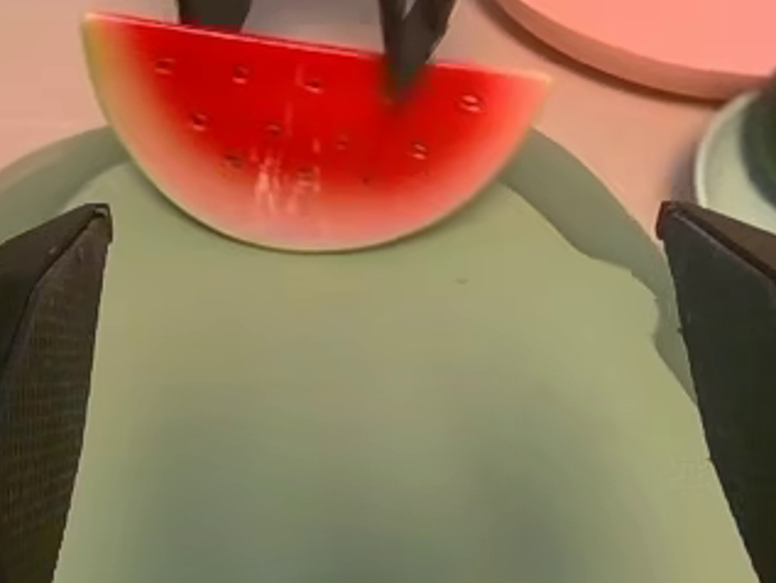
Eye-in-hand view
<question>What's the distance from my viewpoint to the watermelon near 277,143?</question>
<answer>Close to 10.7 inches.</answer>
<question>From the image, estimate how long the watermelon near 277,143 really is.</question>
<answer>close to 4.4 inches</answer>
